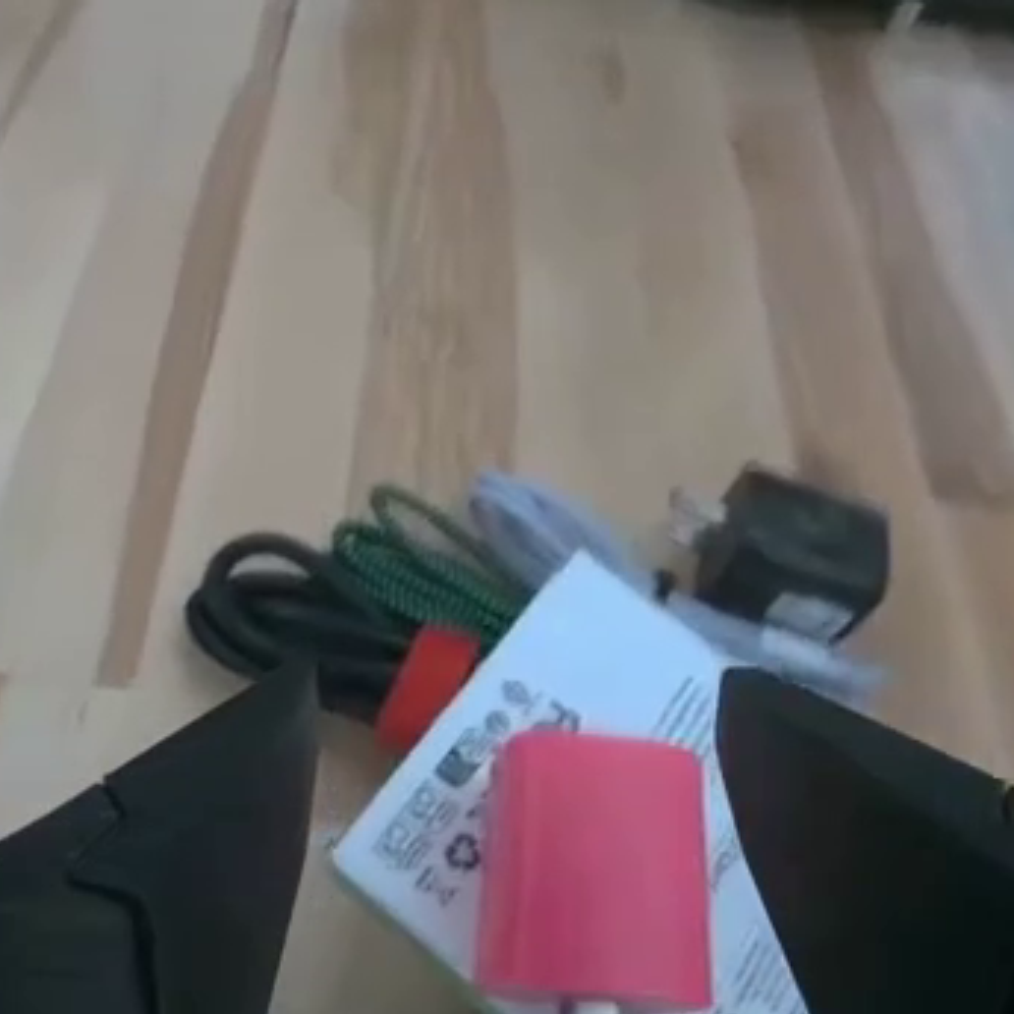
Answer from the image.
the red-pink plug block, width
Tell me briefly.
The real width of the red-pink plug block is roughly 3.4 cm.
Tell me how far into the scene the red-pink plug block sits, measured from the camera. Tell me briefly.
The red-pink plug block sits 13.9 cm from the camera.
